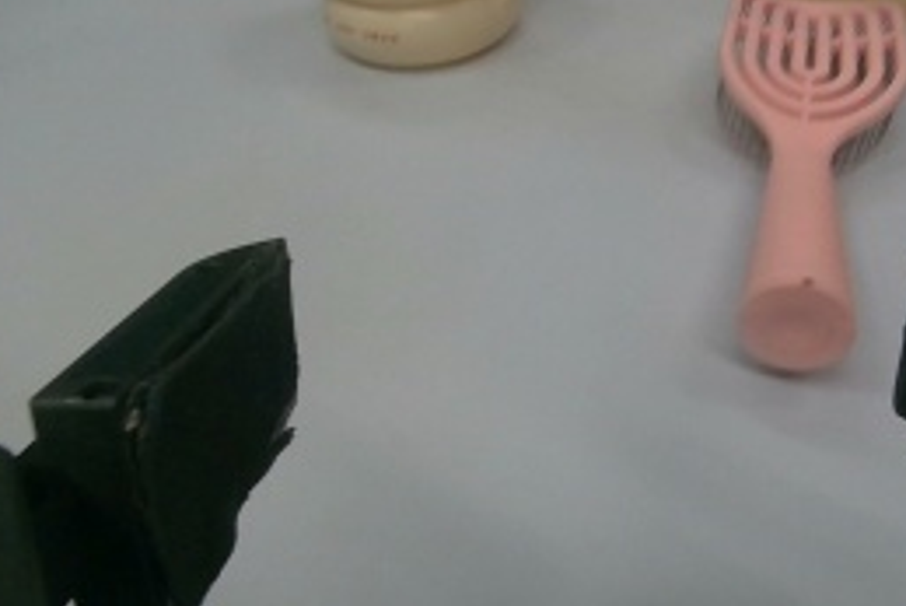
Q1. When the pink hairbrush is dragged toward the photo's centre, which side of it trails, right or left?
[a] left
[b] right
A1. [b] right

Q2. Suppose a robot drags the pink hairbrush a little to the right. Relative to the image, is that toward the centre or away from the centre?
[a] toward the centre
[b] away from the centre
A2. [b] away from the centre

